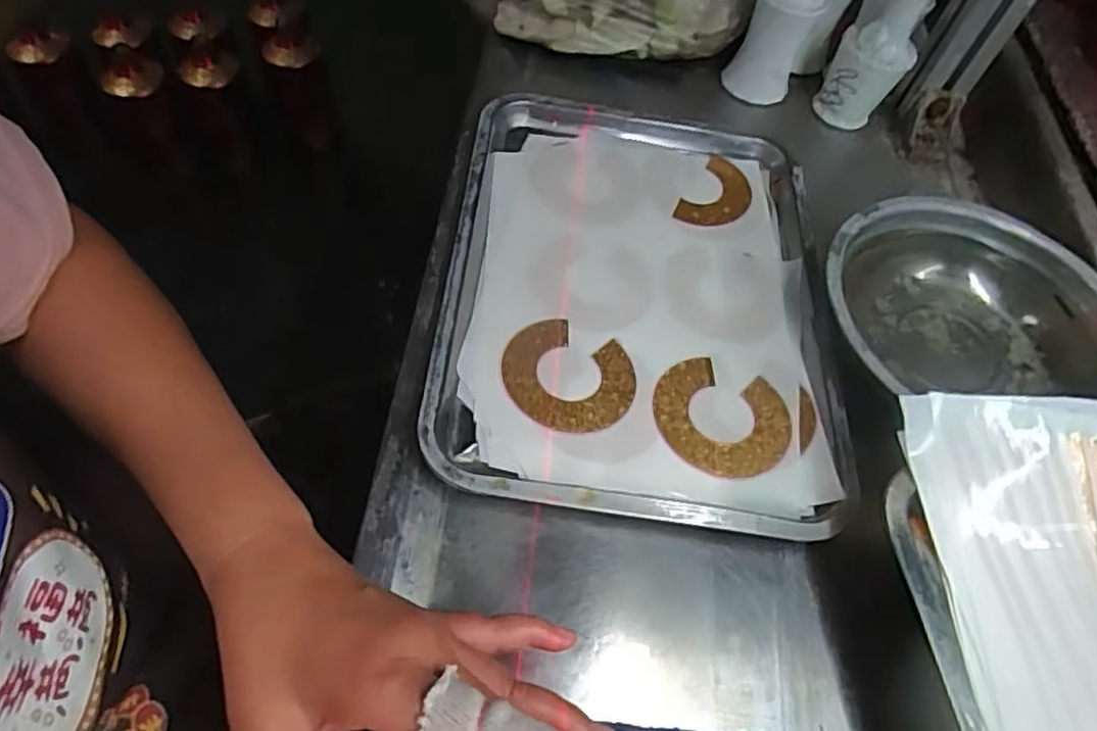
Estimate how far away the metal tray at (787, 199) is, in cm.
47.4
